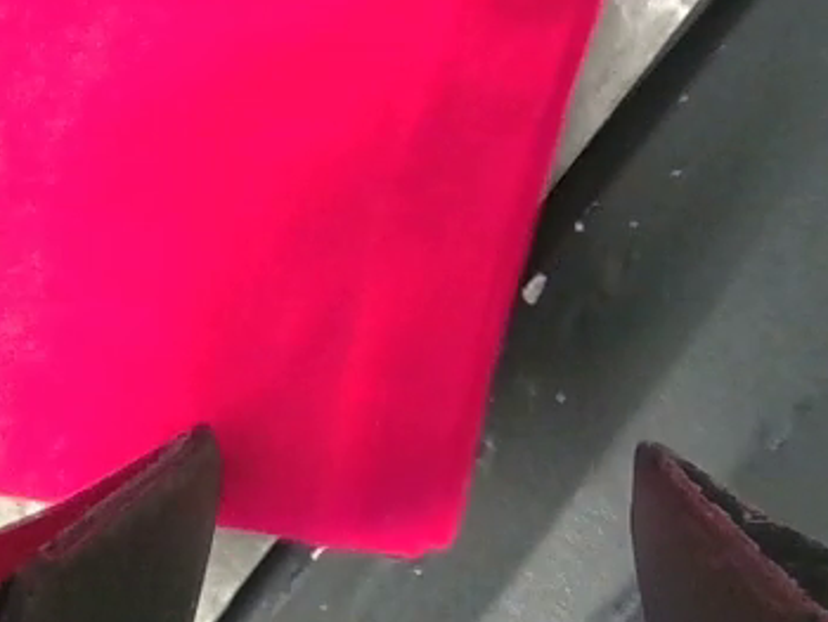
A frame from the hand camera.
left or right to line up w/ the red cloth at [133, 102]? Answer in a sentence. Relative to the gripper, the red cloth at [133, 102] is on the left.
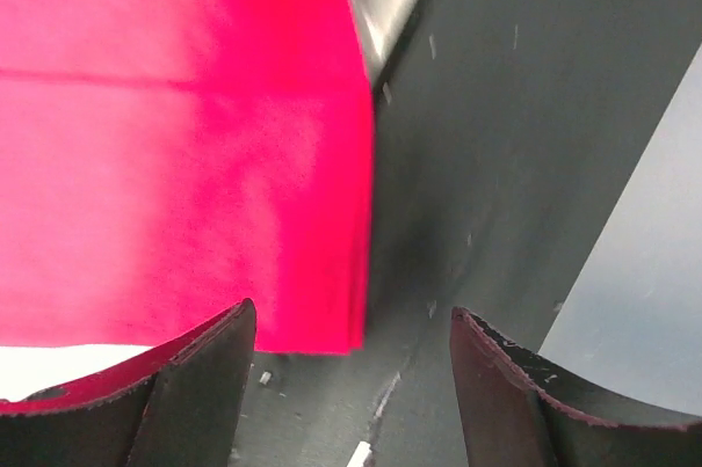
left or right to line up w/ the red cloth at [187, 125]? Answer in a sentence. Relative to the gripper, the red cloth at [187, 125] is on the left.
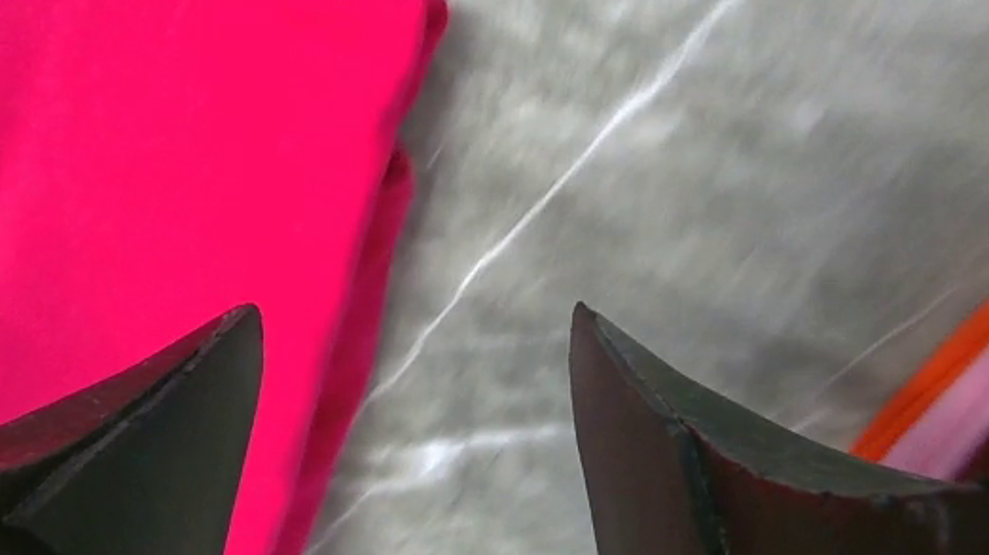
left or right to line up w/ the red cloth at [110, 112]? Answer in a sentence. Relative to the gripper, the red cloth at [110, 112] is on the left.
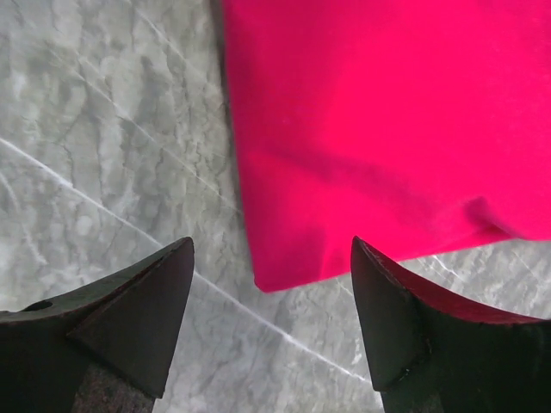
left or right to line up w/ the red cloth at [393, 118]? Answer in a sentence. Relative to the gripper, the red cloth at [393, 118] is on the right.
